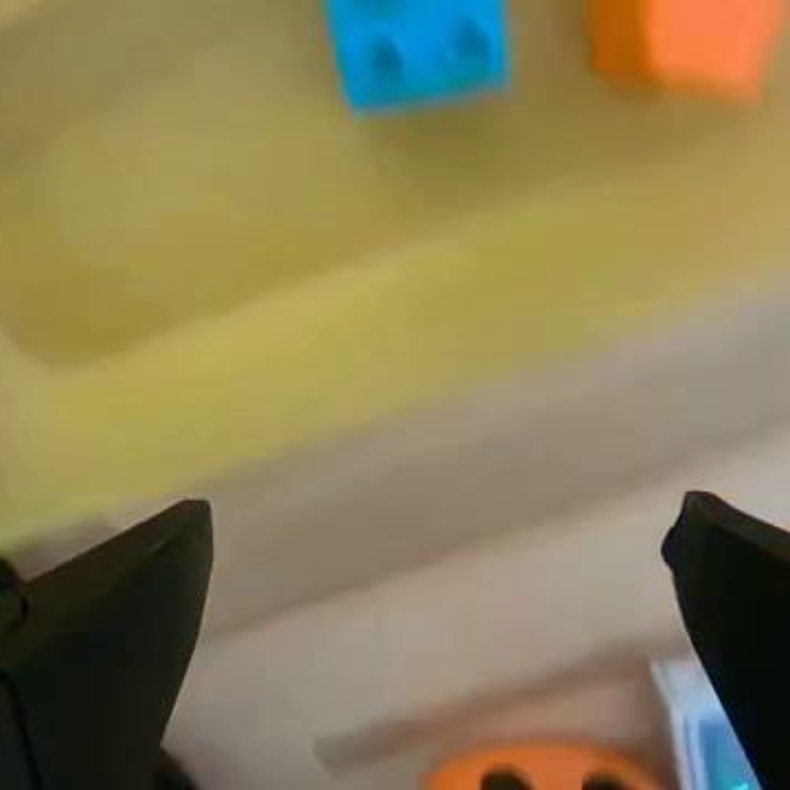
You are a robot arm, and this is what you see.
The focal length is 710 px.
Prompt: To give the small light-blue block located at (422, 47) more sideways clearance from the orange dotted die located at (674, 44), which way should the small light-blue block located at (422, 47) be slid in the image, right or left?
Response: Left

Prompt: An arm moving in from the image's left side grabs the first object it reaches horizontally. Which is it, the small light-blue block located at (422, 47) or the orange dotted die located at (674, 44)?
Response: The small light-blue block

